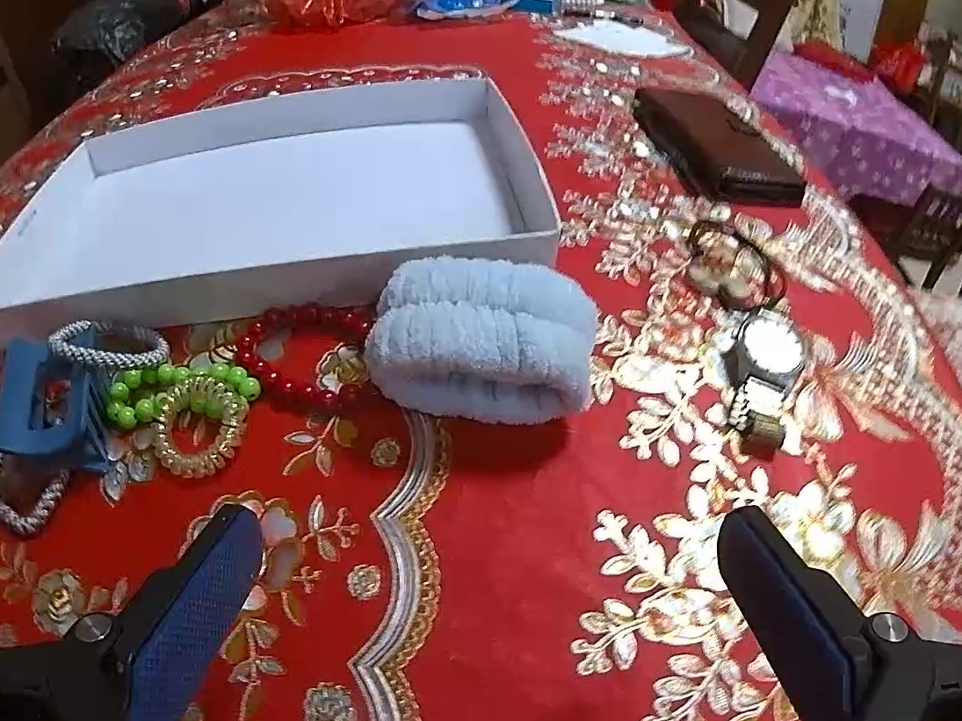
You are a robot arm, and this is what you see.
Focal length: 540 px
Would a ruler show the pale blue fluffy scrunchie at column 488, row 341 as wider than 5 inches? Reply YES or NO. NO
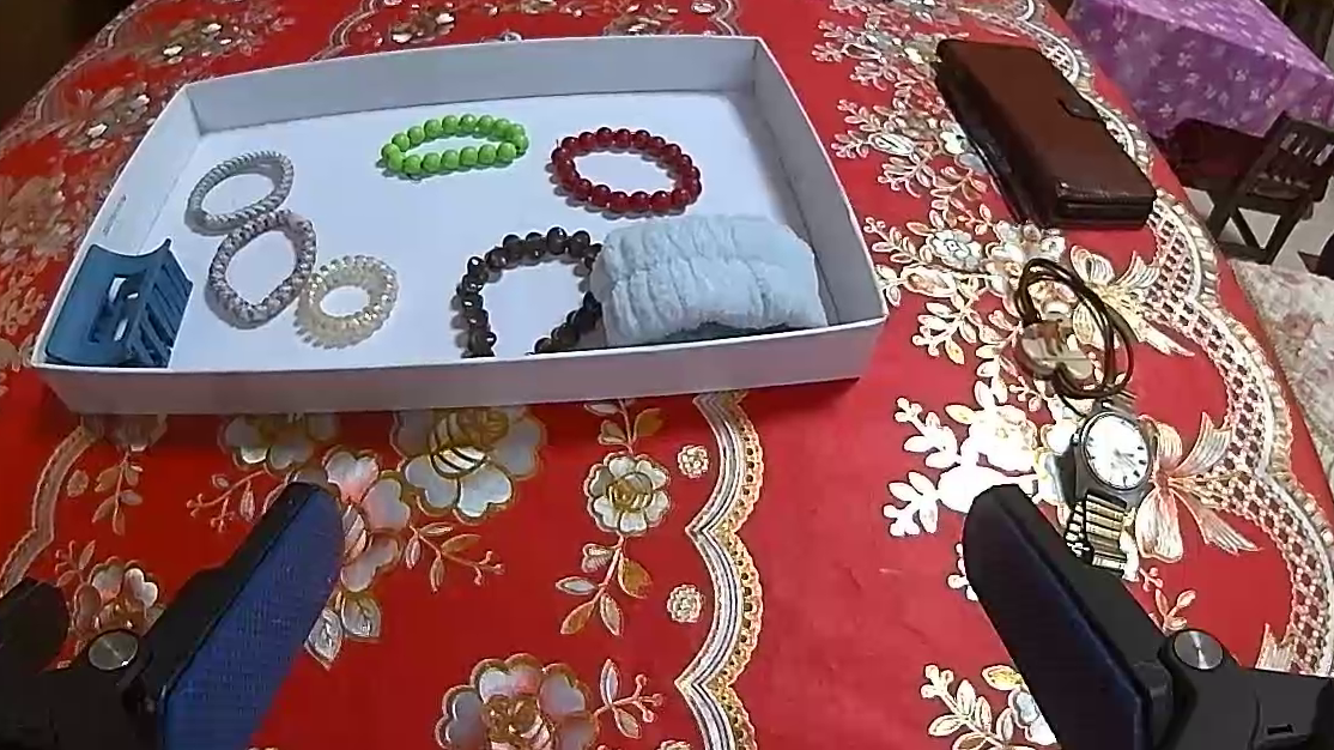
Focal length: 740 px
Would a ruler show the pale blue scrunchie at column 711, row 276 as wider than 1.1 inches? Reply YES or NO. YES
